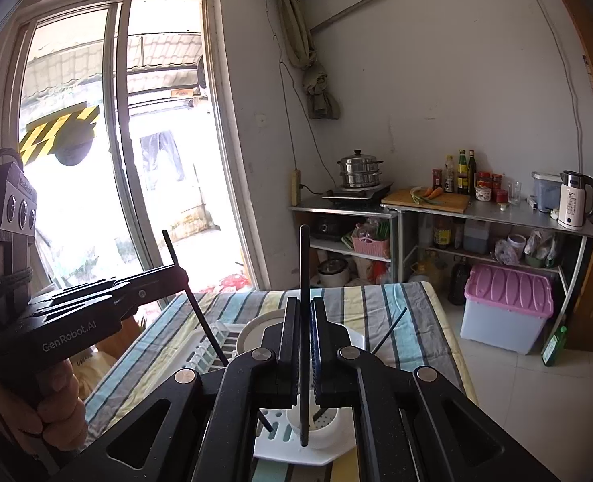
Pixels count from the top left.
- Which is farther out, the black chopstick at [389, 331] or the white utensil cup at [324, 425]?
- the black chopstick
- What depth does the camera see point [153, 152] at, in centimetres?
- ~244.1 cm
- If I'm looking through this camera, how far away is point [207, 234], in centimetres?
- ~339.6 cm
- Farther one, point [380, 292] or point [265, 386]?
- point [380, 292]
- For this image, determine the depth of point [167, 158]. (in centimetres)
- ~258.6 cm
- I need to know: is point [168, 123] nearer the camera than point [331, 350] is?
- no
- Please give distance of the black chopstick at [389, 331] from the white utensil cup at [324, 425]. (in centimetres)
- ~26.0 cm
